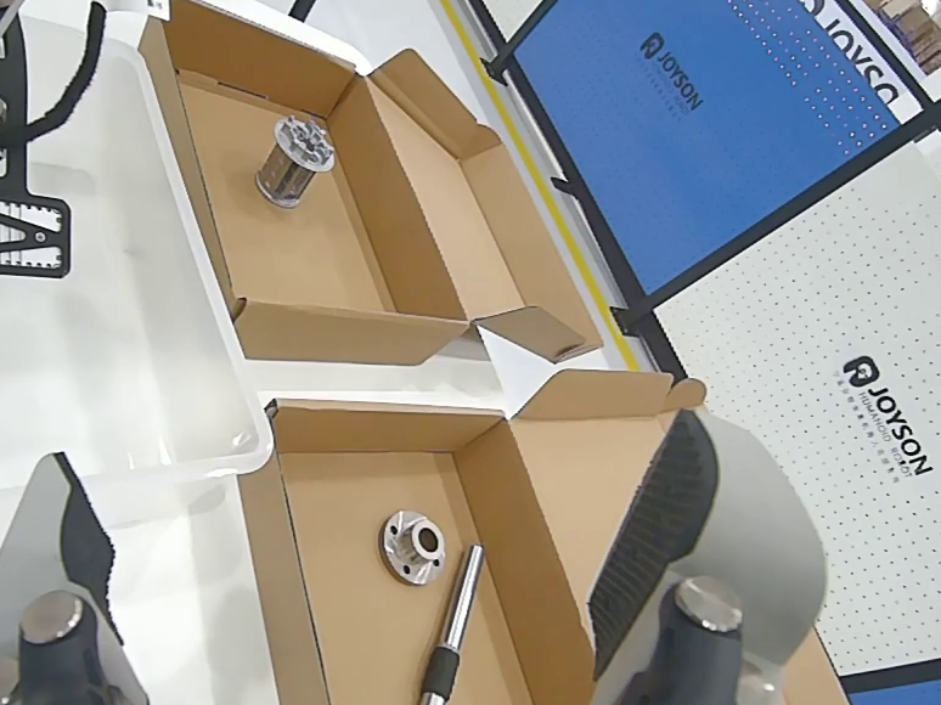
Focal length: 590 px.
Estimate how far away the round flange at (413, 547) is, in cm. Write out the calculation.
Actual span ~ 5.3 cm
Edge pixels: (395, 512), (430, 580)
Apparent span = sqrt((430 - 395)**2 + (580 - 512)**2) = 76 px
Depth = focal length * actual span / apparent span = 590 * 5.3 / 76 = 41.1 cm
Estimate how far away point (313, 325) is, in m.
0.444
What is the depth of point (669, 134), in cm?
219.1
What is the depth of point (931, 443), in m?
1.582
